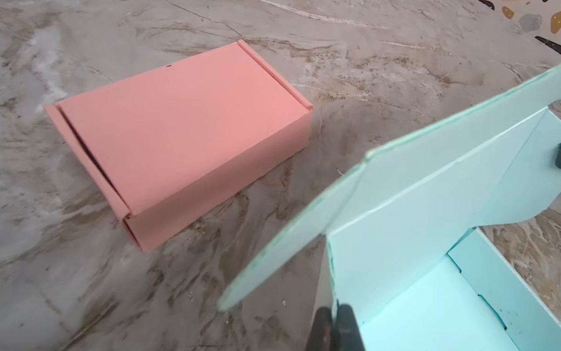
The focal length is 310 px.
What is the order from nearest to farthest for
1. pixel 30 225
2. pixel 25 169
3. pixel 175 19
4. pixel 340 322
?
pixel 340 322 < pixel 30 225 < pixel 25 169 < pixel 175 19

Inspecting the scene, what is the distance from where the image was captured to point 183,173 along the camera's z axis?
21.5 cm

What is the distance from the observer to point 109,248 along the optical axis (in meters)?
0.230

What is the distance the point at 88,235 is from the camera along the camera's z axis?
0.233 meters

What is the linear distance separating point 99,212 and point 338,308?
204mm

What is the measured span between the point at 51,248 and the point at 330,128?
22.2 cm

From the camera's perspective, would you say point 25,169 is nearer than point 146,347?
No

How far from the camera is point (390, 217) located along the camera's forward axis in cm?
12.3

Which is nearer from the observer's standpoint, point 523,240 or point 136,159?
point 136,159

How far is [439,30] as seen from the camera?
0.433 meters

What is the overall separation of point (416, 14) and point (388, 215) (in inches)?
17.77

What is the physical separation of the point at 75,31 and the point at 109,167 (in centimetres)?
20.2

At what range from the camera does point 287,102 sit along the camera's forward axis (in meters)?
0.259

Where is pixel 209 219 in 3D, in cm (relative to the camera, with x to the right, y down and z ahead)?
(-4.9, 2.9, 24.5)

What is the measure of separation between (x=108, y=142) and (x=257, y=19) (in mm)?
244

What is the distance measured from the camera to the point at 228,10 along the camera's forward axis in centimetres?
38.9

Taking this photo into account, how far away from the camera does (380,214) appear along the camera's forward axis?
11.7cm

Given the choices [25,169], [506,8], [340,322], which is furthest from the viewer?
[506,8]

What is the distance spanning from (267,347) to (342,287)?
8.7 cm

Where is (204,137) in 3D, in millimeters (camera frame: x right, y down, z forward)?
(-52, -26, 231)

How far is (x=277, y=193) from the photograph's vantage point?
0.261m

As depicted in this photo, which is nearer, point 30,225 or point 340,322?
point 340,322

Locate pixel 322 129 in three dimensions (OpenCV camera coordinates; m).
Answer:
(0.042, -0.042, 0.303)
